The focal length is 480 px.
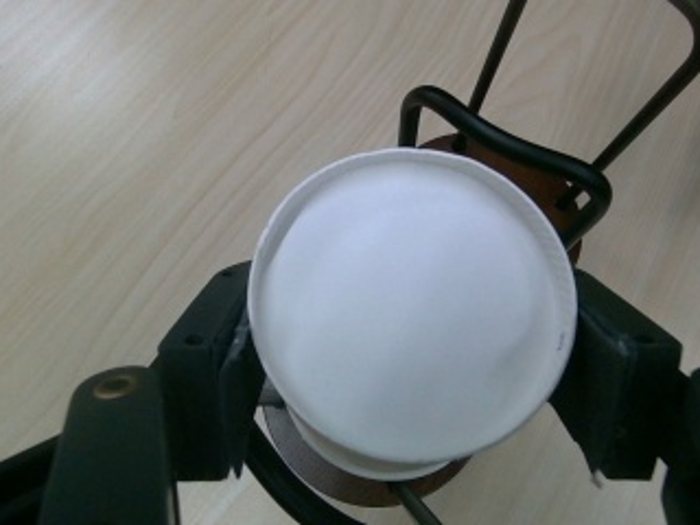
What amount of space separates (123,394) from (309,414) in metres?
0.027

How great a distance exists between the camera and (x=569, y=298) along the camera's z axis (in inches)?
3.00

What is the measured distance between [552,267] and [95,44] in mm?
333

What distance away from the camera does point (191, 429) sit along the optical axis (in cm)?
7.1

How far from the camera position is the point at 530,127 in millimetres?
283

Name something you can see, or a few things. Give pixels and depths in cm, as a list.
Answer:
- white paper cup (412, 318): 7.7 cm

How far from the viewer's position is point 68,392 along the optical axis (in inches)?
9.11

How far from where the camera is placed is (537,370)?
0.245 feet

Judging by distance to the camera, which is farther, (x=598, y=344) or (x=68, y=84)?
(x=68, y=84)

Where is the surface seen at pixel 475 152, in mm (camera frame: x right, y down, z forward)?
(70, -61, 263)

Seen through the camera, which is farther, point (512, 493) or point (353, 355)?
point (512, 493)

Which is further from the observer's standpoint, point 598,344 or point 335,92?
point 335,92

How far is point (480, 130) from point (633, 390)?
8.2 centimetres

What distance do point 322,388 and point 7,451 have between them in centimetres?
22.6

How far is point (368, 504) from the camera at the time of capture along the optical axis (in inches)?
8.00

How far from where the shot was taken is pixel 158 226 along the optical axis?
0.858ft

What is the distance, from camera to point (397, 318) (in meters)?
0.077

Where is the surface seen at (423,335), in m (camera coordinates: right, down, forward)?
(0.012, 0.012, 0.076)
